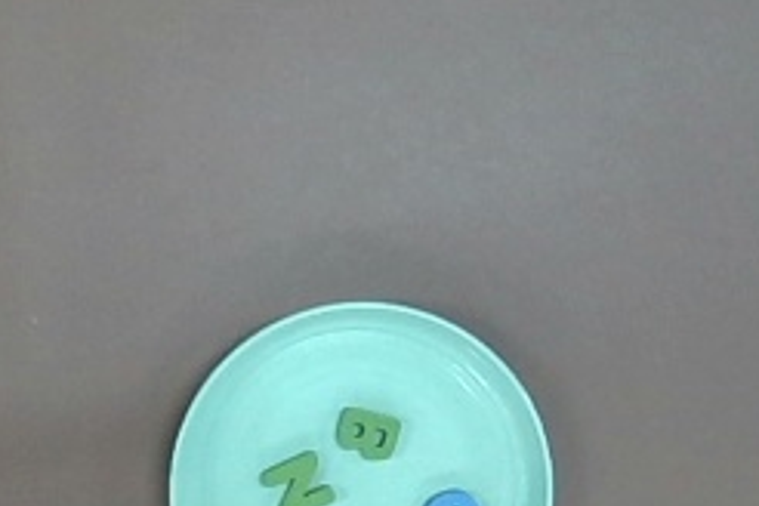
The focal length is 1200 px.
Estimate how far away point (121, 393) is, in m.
0.640
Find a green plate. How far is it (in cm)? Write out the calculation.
Pixel: (365, 461)
Edges: (171, 490), (550, 490)
Size in pixels = 550 − 171 = 379 px
Actual size ≈ 19.9 cm
Depth = focal length × actual size / size in pixels = 1200 × 19.9 / 379 = 63.0 cm
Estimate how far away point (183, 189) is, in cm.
63.1
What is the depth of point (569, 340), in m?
0.635
